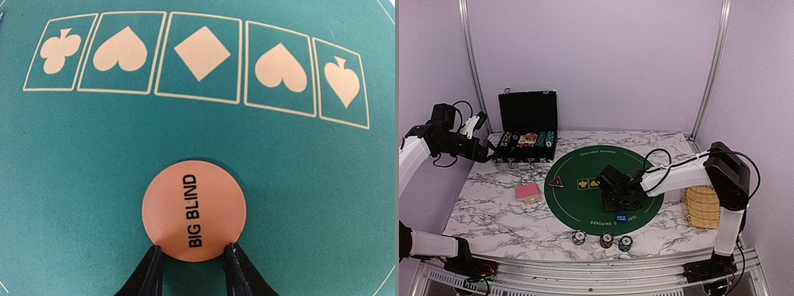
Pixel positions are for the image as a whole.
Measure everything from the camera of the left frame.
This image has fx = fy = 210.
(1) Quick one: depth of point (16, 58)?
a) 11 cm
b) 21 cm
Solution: a
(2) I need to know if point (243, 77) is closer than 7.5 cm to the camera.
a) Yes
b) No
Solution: b
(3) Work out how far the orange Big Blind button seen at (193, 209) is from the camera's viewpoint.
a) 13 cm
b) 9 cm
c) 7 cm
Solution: b
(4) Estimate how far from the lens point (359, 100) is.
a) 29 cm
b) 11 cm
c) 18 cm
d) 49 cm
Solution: b
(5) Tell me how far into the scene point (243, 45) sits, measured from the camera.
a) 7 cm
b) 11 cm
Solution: b
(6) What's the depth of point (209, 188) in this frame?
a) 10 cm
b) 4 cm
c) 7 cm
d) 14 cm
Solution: a
